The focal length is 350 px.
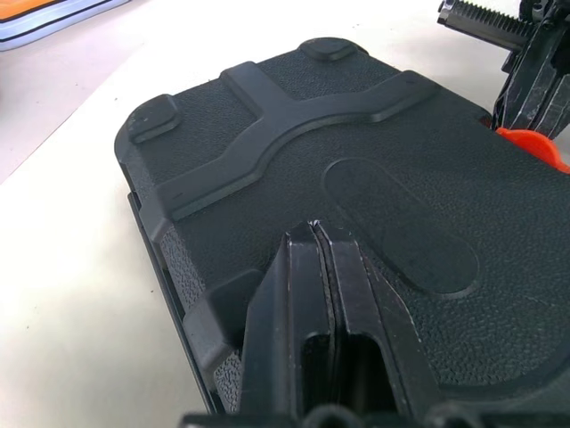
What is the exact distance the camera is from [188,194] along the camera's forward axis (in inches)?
5.34

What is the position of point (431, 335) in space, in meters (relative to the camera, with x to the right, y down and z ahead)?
(0.038, 0.031, 0.090)

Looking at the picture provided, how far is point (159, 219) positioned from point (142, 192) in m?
0.025

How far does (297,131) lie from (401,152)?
4.4cm

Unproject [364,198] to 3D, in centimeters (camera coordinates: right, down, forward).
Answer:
(2.7, -0.6, 12.1)

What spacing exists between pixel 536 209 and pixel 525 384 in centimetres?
5.7

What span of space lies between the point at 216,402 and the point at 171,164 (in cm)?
9.5

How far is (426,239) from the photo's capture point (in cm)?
10.8

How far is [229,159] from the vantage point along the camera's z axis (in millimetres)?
145

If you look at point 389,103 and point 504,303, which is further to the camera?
point 389,103

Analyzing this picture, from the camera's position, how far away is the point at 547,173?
122 millimetres

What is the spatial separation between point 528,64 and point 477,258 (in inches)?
4.10

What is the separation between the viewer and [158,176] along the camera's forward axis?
14.7 cm

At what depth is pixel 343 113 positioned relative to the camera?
15.7cm

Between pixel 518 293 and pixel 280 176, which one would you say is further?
pixel 280 176

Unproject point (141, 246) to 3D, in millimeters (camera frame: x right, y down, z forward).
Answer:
(-58, 13, 142)

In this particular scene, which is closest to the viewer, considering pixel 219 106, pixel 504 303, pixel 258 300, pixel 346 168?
pixel 258 300

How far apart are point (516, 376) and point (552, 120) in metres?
0.121

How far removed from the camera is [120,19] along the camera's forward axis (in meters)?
0.279

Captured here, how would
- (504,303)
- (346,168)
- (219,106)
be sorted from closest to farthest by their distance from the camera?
(504,303) → (346,168) → (219,106)

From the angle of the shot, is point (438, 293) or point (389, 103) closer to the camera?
point (438, 293)

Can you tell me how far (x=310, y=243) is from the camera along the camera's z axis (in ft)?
0.258

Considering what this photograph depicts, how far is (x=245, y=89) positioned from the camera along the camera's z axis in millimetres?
177
